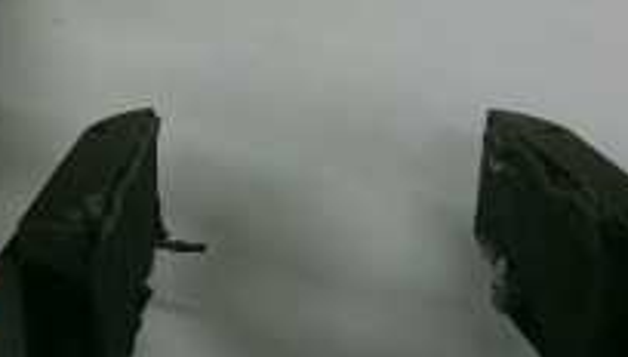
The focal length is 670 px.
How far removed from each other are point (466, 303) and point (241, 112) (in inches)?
2.15

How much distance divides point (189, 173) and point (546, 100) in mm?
69

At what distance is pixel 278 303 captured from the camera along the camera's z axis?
114 mm

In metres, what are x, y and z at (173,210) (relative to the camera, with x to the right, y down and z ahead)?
(-0.026, 0.006, 0.123)

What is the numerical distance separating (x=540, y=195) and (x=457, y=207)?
0.038 metres

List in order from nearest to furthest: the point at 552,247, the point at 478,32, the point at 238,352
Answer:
the point at 552,247
the point at 238,352
the point at 478,32

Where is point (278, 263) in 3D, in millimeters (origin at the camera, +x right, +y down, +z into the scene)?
(-6, 14, 117)

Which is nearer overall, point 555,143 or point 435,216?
point 555,143

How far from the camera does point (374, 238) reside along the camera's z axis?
118 mm

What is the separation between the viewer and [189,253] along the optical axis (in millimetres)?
119

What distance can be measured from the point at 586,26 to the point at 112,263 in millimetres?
107

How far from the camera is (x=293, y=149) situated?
12.8 cm

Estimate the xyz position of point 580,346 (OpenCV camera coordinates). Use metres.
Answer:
(0.028, 0.018, 0.076)

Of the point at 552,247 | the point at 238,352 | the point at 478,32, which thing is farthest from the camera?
the point at 478,32

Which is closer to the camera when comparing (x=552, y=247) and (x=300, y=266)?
(x=552, y=247)

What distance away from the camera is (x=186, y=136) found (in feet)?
0.427

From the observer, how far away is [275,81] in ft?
0.442

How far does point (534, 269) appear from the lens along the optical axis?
85 mm

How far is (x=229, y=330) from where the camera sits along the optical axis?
11.3cm

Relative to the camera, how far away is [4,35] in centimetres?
14.6

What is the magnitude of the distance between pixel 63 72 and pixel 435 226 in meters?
0.084

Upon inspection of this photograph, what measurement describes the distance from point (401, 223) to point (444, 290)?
0.014 m

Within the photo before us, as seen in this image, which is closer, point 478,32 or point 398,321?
point 398,321
